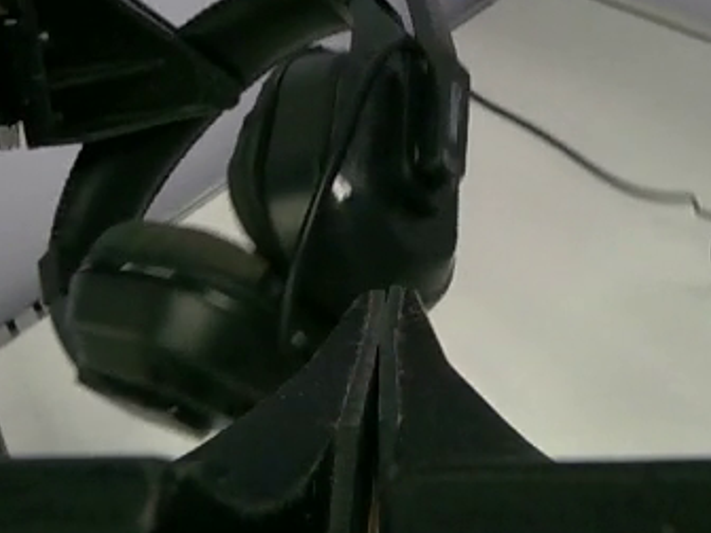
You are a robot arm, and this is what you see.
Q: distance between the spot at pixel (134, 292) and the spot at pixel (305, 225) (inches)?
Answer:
Around 2.0 inches
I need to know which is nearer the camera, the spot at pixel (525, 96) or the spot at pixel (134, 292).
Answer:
The spot at pixel (134, 292)
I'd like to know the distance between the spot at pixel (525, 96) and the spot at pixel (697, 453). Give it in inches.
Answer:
Around 15.5 inches
